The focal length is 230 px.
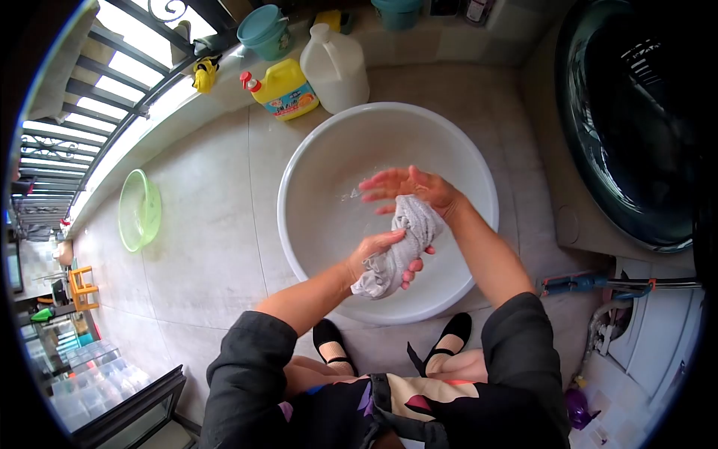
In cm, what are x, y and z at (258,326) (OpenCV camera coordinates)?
(-13.6, 12.7, 27.0)

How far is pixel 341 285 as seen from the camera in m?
0.34

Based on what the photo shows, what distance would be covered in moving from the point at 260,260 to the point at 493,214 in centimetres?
64.1

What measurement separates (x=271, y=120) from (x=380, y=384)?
758 millimetres

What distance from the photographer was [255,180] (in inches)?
25.64

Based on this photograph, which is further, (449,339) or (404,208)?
(449,339)

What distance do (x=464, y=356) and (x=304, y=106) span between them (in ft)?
2.39

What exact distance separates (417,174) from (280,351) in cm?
29.9

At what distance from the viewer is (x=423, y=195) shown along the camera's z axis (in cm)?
34.5

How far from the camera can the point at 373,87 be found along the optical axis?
0.61m

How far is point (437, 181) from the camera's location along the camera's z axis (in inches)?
11.82

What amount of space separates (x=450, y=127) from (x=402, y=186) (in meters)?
0.19

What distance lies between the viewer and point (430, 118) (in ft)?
1.33

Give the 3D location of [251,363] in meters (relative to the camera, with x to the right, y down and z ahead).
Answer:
(-0.131, 0.158, 0.223)

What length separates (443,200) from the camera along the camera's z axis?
32.2 centimetres

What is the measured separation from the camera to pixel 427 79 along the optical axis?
580 mm

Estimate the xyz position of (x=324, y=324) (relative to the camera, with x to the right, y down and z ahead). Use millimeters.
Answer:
(-101, 266, 624)

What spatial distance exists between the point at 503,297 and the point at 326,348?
1.655 feet

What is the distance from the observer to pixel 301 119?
0.64 metres
